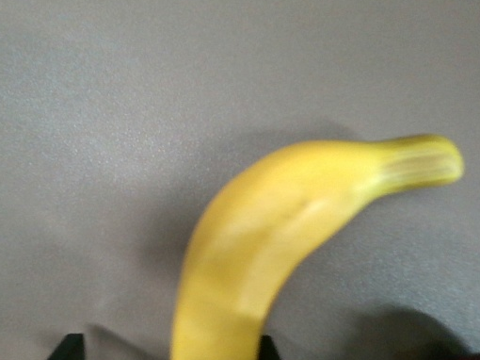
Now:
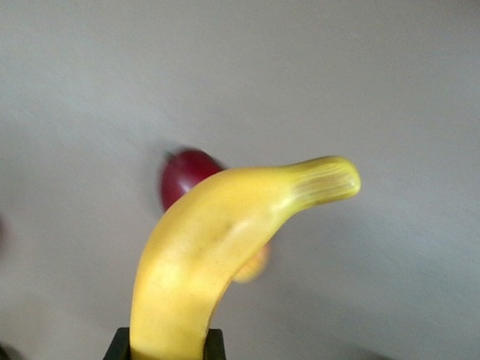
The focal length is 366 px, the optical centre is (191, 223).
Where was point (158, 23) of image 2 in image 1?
[411, 61]
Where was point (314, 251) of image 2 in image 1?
out of view
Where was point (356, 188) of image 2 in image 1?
moved
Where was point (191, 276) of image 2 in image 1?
moved
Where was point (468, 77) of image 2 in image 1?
out of view
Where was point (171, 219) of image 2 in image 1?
moved
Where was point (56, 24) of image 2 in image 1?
[185, 47]
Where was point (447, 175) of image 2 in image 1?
out of view
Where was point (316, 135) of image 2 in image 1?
out of view
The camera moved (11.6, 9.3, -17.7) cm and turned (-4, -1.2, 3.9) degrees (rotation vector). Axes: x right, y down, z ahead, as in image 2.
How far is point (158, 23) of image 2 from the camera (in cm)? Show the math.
Same point in image 1: (411, 61)
Lens distortion: small
Without the rotation = (411, 61) rotated by (4, 1.2, -3.9) degrees = (417, 11)
Disparity in x = 417 - 158 = 259 px
Pixels from centre = 417 - 191 = 226 px
Depth = (focal length * move right - pixels from centre * move ahead) / disparity = (366 * 11.6 - 226 * (-17.7)) / 259 = (4245.6 - (-4000.2)) / 259 = 8245.8 / 259 = 31.8 cm
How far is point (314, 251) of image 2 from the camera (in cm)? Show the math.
Same point in image 1: out of view, so can't triangulate
Depth ≈ 33.8 cm
